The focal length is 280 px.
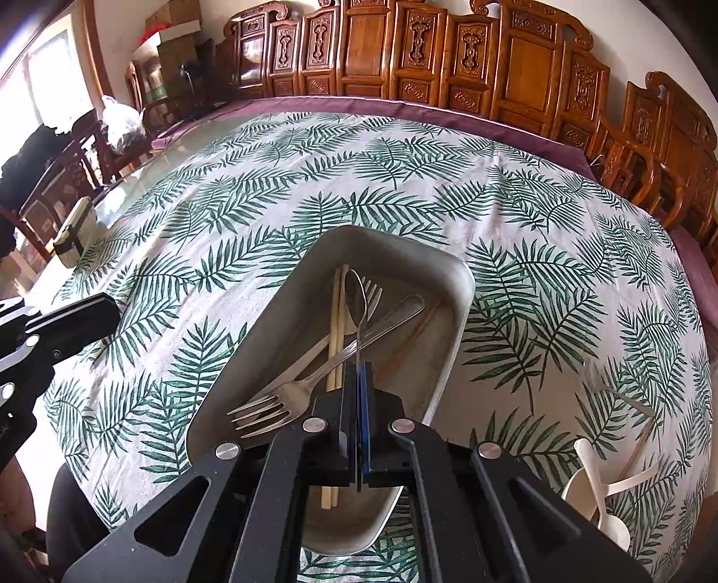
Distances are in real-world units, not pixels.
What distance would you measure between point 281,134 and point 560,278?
54.9 centimetres

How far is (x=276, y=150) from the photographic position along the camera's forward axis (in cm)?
43.2

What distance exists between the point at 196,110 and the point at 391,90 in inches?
44.46

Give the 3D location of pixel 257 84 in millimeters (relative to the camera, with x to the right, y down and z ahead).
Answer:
(-565, -1233, 1128)

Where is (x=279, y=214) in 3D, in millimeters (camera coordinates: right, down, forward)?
(-95, -107, 315)

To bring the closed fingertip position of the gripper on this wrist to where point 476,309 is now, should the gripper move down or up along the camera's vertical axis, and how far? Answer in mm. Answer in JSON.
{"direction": "up", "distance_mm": 31}

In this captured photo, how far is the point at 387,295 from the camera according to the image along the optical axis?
235 mm

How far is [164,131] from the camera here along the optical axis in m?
1.038

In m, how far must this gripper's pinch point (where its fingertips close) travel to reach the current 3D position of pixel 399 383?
0.077

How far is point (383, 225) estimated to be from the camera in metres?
0.291

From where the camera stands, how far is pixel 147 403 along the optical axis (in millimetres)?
187

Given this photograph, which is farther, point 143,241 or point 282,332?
point 143,241

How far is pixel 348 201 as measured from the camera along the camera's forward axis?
0.323 m

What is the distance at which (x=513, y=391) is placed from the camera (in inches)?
7.29

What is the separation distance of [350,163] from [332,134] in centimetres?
14.0

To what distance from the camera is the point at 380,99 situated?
3.040ft

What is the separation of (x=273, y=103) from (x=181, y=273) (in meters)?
1.215

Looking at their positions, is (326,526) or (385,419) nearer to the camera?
(385,419)

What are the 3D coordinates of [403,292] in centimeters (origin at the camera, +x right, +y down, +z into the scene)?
(3.9, -0.9, 23.4)

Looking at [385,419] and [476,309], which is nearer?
[385,419]

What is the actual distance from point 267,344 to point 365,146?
381mm

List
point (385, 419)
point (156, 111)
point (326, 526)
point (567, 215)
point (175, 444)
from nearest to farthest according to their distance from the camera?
point (385, 419)
point (326, 526)
point (175, 444)
point (567, 215)
point (156, 111)

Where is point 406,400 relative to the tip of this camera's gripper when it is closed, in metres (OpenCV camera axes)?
(0.034, 0.034, 0.060)

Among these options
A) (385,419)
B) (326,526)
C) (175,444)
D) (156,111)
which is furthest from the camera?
(156,111)

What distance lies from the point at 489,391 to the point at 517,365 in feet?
0.117

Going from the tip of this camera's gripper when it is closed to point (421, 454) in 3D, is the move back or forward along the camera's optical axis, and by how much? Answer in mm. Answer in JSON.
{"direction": "back", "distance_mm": 64}

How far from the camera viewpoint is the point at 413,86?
889 millimetres
